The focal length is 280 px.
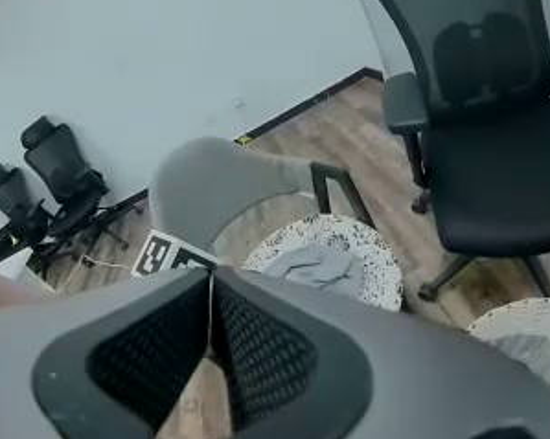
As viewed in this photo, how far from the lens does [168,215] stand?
71.1cm

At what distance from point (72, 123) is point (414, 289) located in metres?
2.467

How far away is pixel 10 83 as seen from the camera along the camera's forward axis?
1.419 meters

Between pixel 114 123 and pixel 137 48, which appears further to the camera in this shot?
pixel 114 123

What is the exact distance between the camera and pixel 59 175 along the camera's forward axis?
1809 millimetres

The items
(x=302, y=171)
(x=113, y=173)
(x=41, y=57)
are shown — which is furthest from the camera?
(x=113, y=173)

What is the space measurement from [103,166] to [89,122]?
0.420 m

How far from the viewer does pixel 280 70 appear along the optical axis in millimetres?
1920

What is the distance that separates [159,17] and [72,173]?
55.88 inches

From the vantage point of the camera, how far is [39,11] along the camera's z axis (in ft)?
3.828

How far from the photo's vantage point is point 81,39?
54.96 inches

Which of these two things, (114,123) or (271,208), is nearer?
(271,208)

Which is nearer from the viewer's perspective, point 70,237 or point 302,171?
point 302,171

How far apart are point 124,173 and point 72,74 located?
3.129 feet

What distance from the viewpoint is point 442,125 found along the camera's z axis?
0.830 metres

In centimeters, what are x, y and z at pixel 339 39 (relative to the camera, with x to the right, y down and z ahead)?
(55.2, -132.8, 183.7)

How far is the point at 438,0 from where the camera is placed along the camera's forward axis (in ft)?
2.024

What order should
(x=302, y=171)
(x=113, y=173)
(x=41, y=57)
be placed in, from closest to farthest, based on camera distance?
(x=302, y=171), (x=41, y=57), (x=113, y=173)

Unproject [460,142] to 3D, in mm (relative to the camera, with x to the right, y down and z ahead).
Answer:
(554, -192, 752)

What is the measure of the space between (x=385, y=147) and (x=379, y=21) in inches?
33.46

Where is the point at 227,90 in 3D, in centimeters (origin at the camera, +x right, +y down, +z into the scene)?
(-34.6, -96.8, 192.9)

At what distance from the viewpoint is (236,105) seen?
202.6 centimetres

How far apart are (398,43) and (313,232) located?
4.860 feet
